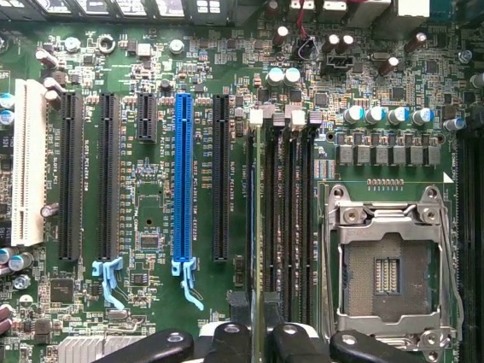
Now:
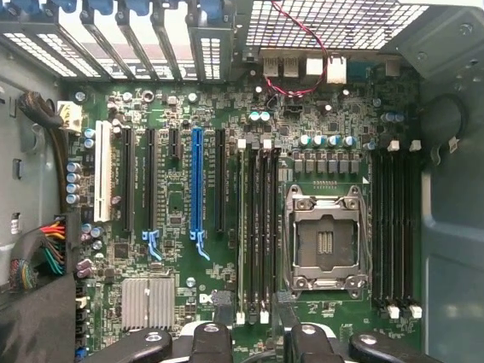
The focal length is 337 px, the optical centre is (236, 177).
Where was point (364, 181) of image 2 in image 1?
[446, 179]
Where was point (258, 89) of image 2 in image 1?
[281, 31]
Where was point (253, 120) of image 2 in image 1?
[273, 81]
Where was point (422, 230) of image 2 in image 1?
out of view
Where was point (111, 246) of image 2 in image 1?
[45, 283]
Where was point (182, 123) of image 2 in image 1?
[160, 86]
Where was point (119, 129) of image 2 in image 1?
[57, 94]
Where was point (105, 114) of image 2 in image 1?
[36, 72]
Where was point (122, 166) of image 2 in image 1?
[61, 154]
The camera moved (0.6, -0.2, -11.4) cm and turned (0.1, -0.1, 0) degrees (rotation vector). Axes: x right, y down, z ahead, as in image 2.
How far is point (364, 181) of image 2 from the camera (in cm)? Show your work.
Match in image 1: (446, 179)
Lens distortion: small
With the camera's turn undone = (446, 179) rotated by (-0.1, 0.1, 0) degrees = (447, 180)
Parallax in x = 447 - 364 = 83 px
Pixels from centre = 447 - 236 = 211 px
Depth = (focal length * move right - pixels from centre * move ahead) / parallax = (337 * 0.6 - 211 * (-11.4)) / 83 = (202.2 - (-2405.4)) / 83 = 2607.6 / 83 = 31.4 cm
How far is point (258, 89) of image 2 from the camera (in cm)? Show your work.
Match in image 1: (281, 31)
Lens distortion: small
With the camera's turn undone = (281, 31) rotated by (-0.1, 0.1, 0) degrees = (282, 32)
Parallax in y = 32 - 89 = -57 px
Pixels from centre = 32 - 177 = -145 px
Depth = (focal length * move down - pixels from centre * move ahead) / parallax = (337 * (-0.2) - (-145) * (-11.4)) / (-57) = (-67.4 - 1653) / (-57) = -1720.4 / (-57) = 30.2 cm
